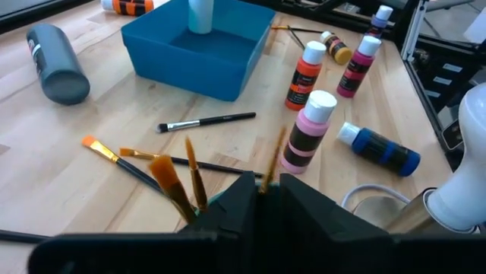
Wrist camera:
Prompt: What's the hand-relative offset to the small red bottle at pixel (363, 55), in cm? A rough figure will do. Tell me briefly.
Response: Move the gripper 17 centimeters to the right, 5 centimeters up and 31 centimeters forward.

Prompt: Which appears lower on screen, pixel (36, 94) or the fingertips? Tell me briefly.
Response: In the picture, the fingertips appear lower than pixel (36, 94).

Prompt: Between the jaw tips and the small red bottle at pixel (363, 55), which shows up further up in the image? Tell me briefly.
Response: The small red bottle at pixel (363, 55) is further up in the image.

